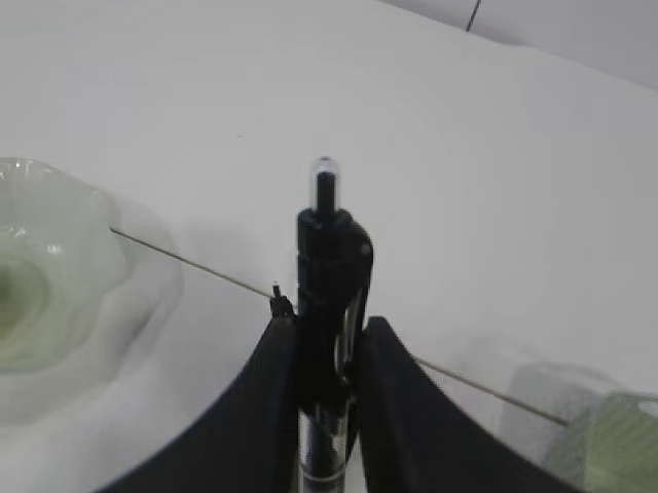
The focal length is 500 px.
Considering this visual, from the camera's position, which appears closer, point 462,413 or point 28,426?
point 462,413

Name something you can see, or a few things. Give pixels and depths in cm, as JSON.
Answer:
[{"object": "black pen", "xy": [329, 248], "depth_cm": 10.2}]

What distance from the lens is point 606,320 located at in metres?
0.49

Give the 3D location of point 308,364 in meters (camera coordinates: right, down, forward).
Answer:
(-0.005, 0.030, 0.111)

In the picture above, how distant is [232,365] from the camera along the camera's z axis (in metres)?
0.41

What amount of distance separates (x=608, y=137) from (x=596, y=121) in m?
0.03

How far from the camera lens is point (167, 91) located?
1.940ft

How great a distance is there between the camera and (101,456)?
35.1 cm

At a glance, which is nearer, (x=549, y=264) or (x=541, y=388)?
(x=541, y=388)

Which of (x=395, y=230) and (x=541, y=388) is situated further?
(x=395, y=230)

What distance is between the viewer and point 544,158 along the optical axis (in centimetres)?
62.8

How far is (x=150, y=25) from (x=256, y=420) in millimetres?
694

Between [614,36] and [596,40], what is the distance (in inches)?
0.90

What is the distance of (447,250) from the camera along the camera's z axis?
0.51 m

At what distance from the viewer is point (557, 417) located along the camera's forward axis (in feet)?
1.38

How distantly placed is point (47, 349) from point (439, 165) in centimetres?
43.0

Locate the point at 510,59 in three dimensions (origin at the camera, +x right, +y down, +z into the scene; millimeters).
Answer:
(269, -251, 759)

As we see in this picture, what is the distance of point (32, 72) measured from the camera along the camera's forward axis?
1.884 feet
